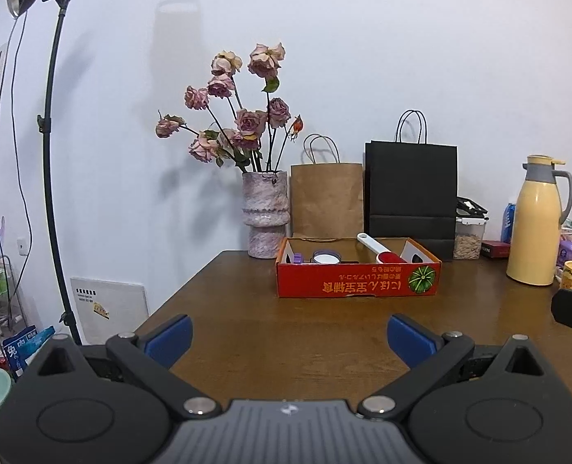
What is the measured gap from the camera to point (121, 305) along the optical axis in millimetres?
1088

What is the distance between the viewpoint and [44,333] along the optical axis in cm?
109.9

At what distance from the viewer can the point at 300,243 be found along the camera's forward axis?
800 millimetres

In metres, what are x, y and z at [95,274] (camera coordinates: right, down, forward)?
(-0.794, 0.171, 1.090)

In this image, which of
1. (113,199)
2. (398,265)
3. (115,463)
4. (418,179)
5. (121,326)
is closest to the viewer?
(115,463)

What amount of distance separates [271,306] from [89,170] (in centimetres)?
95.1

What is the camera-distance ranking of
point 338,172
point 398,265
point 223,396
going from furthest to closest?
point 338,172 > point 398,265 > point 223,396

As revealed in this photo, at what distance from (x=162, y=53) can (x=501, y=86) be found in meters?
1.18

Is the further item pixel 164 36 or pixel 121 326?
pixel 121 326

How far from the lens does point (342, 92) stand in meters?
0.85

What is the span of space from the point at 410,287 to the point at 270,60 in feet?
1.78

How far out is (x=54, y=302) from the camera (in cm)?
116.4

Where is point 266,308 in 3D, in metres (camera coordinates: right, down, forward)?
(-0.036, 0.140, 0.549)

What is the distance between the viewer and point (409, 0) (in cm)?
74.4

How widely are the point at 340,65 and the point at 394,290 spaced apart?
682 mm

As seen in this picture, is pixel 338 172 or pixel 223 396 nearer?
pixel 223 396

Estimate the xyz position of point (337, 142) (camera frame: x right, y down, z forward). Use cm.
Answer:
(15.3, -27.0, 88.3)

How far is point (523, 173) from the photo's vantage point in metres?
0.81

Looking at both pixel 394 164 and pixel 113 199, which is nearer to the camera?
pixel 394 164

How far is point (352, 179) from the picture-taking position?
838 mm

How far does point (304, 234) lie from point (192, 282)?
36.0 centimetres

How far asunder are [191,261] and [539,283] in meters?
1.06

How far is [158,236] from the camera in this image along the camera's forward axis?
101.8cm
